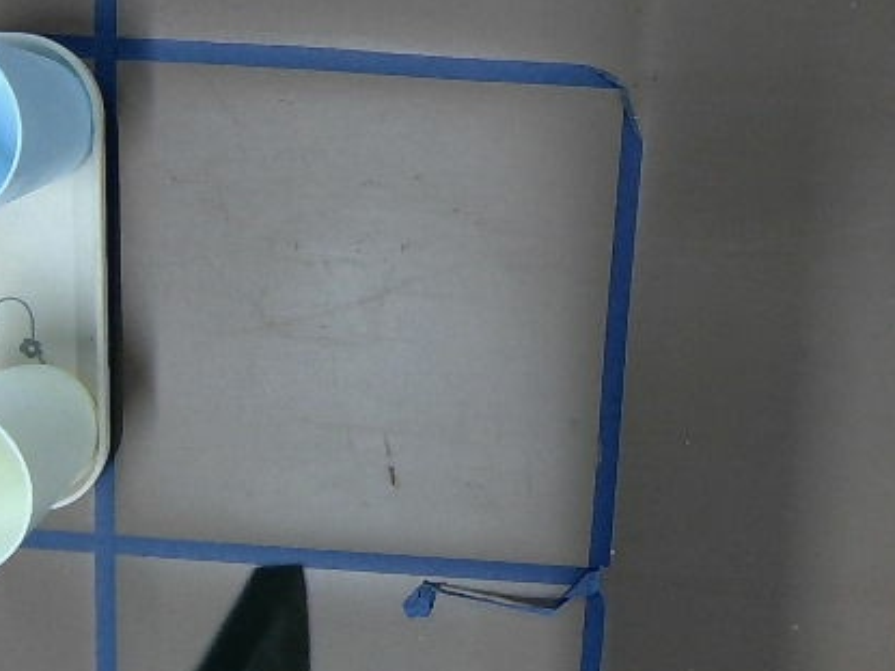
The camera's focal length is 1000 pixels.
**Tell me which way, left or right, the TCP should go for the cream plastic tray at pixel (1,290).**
left

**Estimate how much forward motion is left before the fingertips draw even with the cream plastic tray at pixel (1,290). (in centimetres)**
31.1 cm

